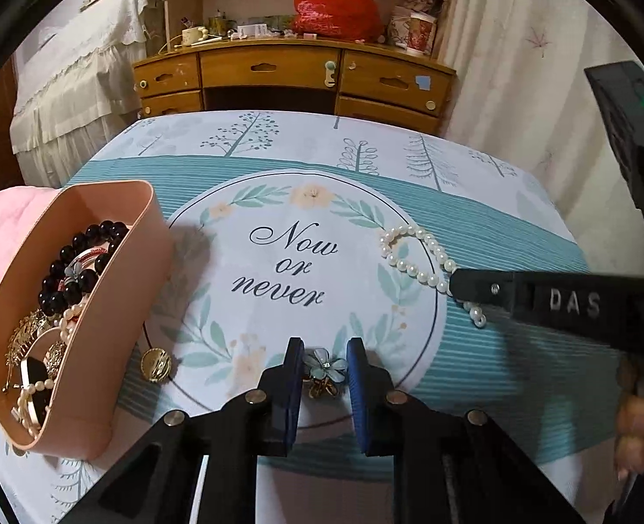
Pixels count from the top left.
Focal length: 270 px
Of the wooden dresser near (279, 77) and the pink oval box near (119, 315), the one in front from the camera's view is the pink oval box.
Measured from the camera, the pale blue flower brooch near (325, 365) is 12.2 cm away.
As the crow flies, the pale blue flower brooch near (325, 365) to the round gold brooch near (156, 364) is 8.8 cm.
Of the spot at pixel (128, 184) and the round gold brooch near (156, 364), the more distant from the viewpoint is the spot at pixel (128, 184).
